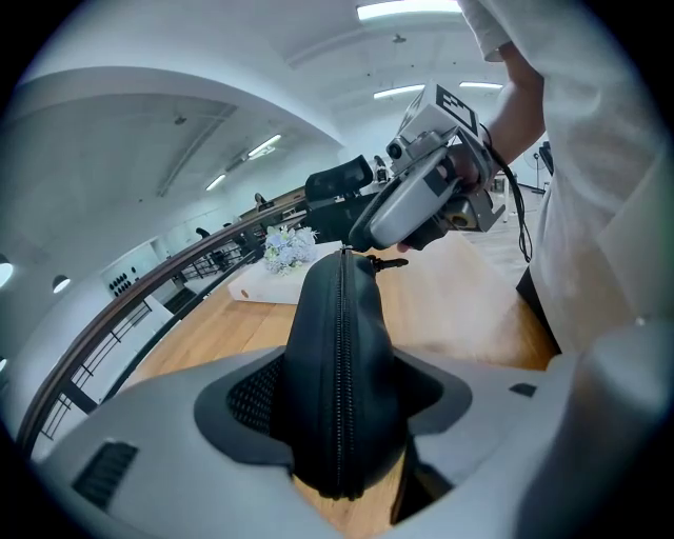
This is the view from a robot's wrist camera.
Q: By how much does the camera's distance to the spot at (444, 335) exceed its distance to the case at (342, 358)?
A: 13.7 centimeters.
